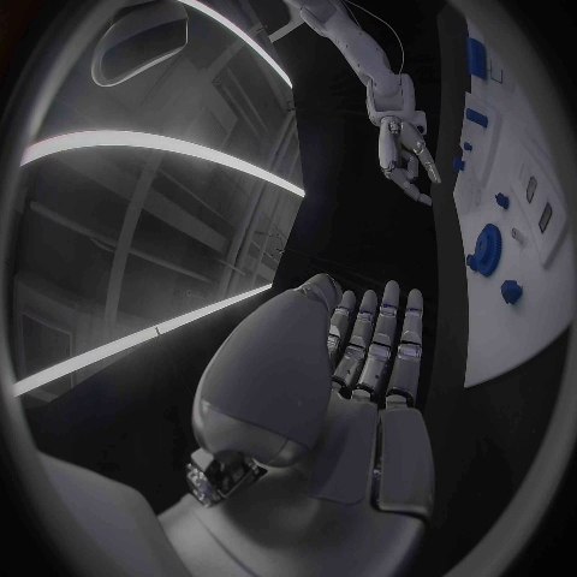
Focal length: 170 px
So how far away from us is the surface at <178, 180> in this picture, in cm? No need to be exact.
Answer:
171 centimeters
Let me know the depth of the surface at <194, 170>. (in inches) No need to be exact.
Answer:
73 inches
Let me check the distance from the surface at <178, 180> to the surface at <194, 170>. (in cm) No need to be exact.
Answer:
27 centimeters
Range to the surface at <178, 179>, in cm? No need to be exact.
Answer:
170 centimeters
